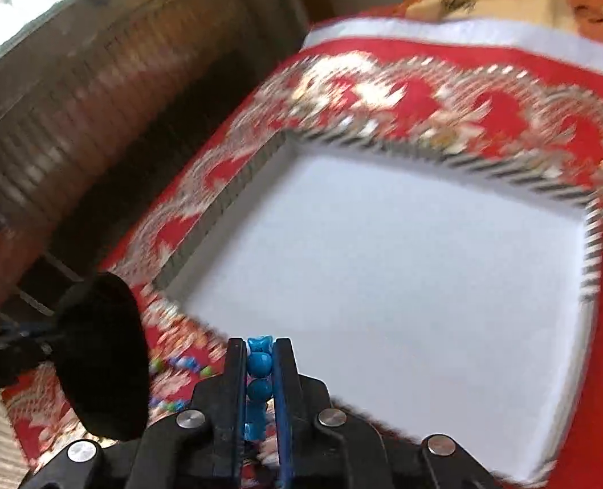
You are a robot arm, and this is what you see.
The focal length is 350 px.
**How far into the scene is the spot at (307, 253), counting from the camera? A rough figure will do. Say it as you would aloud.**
Twelve inches

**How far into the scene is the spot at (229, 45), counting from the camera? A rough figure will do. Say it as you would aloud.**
Twenty-four inches

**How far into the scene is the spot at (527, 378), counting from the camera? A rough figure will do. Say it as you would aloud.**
Seven inches

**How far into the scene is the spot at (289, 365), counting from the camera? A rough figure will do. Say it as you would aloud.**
Four inches

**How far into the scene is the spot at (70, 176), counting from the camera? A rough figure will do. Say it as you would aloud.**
Seventeen inches

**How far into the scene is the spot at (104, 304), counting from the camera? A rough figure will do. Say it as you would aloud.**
Seven inches

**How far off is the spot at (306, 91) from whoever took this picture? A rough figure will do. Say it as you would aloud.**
Nineteen inches

